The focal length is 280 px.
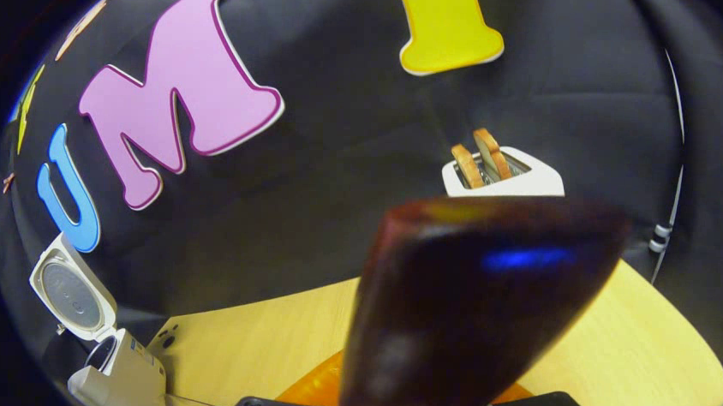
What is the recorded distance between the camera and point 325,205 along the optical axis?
410 millimetres

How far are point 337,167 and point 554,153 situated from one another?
0.331 meters

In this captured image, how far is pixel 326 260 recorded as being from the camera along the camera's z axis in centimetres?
47.6

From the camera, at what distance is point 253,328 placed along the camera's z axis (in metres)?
0.463

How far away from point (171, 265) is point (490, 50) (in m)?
0.716

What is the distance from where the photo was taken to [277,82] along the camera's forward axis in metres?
0.299

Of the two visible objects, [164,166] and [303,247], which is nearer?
[164,166]

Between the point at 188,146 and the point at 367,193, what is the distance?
0.917 ft

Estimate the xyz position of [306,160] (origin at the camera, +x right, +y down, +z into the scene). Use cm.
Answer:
(-7.6, -6.6, 36.6)

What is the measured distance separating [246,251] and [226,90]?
30.8 cm

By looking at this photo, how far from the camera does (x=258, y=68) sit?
11.22 inches

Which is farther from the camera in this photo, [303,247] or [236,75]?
[303,247]

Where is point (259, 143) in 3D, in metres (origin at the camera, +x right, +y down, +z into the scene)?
(-0.137, -0.091, 0.342)

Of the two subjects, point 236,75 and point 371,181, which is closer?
point 236,75

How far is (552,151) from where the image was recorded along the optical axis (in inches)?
13.36

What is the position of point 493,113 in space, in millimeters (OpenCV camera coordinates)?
(183, -148, 336)

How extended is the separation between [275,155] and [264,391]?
38.7cm

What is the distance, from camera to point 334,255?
1.542ft

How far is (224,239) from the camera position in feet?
1.431

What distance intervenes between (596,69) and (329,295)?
630mm

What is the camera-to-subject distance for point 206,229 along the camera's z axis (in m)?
0.420
